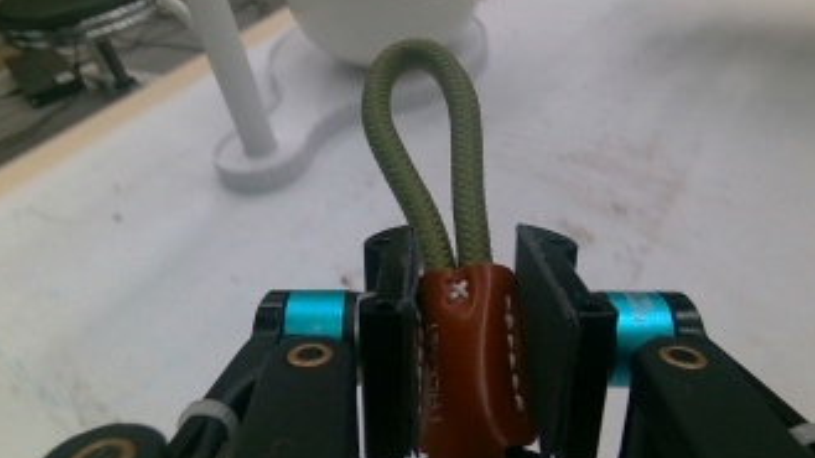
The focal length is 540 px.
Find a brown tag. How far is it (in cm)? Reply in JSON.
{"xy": [479, 419], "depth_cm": 8.6}
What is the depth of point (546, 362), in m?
0.09
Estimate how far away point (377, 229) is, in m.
0.29
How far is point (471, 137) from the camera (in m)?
0.12
